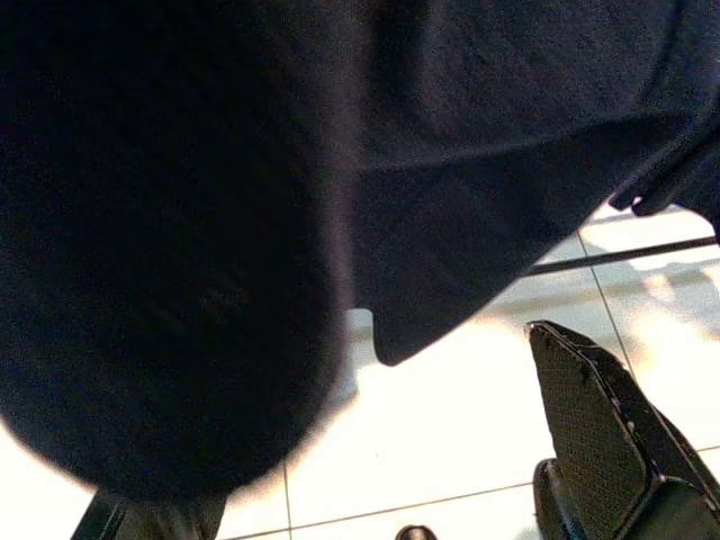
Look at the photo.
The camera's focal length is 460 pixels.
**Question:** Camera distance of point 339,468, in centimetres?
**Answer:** 69.7

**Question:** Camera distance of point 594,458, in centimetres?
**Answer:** 7.8

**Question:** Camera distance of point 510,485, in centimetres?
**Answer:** 69.4

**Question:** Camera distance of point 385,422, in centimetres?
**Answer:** 72.5

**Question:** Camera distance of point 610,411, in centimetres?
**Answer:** 7.5

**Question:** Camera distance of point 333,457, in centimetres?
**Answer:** 70.1

